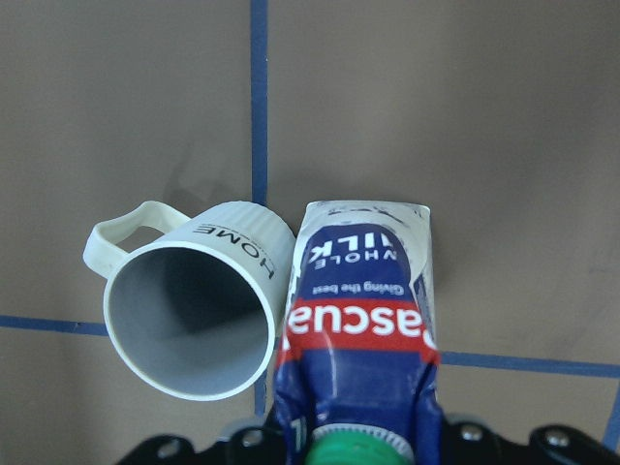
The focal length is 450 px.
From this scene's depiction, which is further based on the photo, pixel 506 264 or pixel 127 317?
pixel 506 264

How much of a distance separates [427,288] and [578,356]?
149mm

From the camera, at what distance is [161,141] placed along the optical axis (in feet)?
0.937

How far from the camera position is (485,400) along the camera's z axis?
0.310 m

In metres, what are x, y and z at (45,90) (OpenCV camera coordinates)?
(-0.170, -0.090, 0.285)

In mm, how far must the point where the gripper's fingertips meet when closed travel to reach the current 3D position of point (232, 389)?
79

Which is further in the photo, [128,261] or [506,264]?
[506,264]

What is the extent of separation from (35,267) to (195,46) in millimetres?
197

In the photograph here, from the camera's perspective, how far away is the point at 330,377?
0.131 meters

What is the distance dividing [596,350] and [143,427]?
33.2 cm

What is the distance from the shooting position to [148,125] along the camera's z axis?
11.17 inches

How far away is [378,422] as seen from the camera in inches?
4.89

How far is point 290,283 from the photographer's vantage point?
213mm

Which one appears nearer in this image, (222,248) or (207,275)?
(222,248)

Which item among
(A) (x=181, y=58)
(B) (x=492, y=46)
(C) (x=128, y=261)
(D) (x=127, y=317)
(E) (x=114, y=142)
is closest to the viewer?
(C) (x=128, y=261)

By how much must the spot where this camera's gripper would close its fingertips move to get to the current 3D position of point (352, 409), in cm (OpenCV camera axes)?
(-0.1, -0.8, -3.5)

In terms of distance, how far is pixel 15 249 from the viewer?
0.323m

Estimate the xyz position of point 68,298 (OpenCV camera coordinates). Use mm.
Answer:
(-178, 49, 329)

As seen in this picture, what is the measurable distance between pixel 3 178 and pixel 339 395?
0.296m

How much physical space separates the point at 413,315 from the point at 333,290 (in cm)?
2.8

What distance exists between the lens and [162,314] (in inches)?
10.00

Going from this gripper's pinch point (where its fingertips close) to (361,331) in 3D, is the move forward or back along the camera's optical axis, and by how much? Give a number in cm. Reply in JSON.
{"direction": "back", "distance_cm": 2.1}

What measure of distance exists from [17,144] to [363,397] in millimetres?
291

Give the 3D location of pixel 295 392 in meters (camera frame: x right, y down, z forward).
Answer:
(-0.005, 0.046, 0.130)

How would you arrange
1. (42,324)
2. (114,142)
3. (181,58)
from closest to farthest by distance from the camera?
1. (181,58)
2. (114,142)
3. (42,324)

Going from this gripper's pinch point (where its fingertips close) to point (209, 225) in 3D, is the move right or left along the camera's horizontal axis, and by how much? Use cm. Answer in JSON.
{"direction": "left", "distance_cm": 6.3}

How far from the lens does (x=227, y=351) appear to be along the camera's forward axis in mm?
258
